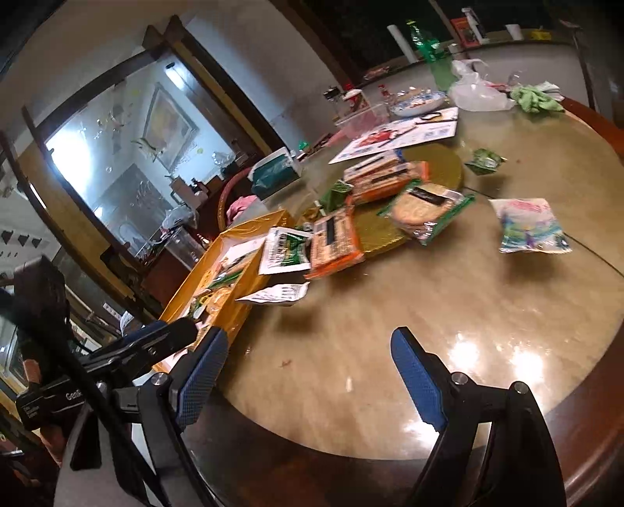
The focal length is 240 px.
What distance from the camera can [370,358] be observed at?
0.204 meters

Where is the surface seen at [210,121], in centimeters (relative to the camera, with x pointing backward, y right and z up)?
(-157.4, -79.2, 114.9)

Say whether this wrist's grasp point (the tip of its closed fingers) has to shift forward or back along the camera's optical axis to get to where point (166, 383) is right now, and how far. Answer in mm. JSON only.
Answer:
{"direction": "back", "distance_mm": 60}

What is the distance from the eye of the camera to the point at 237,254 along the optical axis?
1.579 ft

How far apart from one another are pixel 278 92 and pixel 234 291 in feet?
6.563

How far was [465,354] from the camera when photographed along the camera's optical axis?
15.1 centimetres

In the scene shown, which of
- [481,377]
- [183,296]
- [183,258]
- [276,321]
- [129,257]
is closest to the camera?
[481,377]

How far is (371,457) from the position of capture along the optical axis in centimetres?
13.6

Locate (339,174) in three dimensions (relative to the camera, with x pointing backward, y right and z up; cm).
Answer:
(-49.2, 6.6, 19.2)

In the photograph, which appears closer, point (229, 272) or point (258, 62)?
point (229, 272)

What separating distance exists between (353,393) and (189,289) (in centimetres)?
39.6

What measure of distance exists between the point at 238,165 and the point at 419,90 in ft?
4.433

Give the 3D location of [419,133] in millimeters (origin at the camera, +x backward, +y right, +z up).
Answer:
(-412, 233, 275)

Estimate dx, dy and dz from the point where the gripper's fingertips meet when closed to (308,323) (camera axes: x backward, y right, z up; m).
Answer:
(-0.153, -0.002, -0.035)

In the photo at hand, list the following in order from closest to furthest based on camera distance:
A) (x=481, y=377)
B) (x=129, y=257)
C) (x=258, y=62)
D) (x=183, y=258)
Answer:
1. (x=481, y=377)
2. (x=183, y=258)
3. (x=129, y=257)
4. (x=258, y=62)

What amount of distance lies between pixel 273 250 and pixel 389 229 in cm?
15.8

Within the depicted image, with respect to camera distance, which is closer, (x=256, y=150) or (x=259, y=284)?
(x=259, y=284)

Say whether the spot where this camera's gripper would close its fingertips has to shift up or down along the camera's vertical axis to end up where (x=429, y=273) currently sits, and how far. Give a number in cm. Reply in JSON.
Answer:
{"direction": "up", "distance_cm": 2.7}

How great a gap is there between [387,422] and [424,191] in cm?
24.1

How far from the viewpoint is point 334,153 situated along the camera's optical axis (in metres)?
0.661

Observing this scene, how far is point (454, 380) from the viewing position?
69 mm

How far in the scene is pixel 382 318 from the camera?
228 mm

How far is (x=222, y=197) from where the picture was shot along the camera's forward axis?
4.762 feet

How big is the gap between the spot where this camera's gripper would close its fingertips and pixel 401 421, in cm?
11.1

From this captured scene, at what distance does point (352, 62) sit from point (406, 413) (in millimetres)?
1927

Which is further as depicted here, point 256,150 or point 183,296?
point 256,150

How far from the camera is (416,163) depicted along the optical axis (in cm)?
29.8
